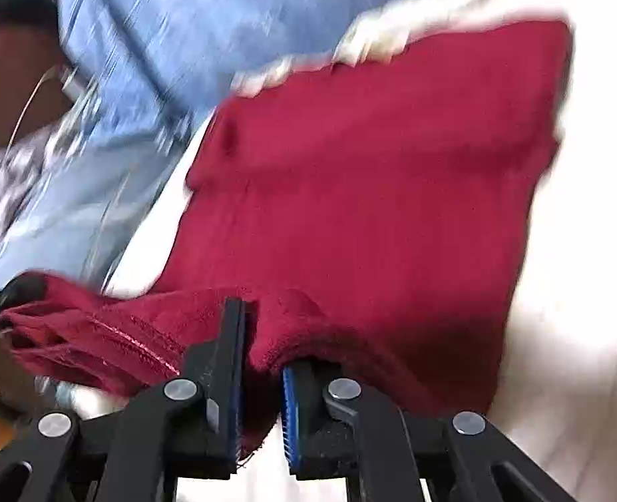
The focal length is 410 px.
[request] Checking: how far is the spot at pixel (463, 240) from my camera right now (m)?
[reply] 0.210
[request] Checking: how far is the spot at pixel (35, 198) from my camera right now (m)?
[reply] 0.591
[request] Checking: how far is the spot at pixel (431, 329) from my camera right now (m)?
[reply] 0.196
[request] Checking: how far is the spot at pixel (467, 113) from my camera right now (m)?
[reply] 0.254
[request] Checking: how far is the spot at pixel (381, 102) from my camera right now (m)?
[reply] 0.322
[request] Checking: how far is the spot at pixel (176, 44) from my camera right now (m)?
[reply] 0.551
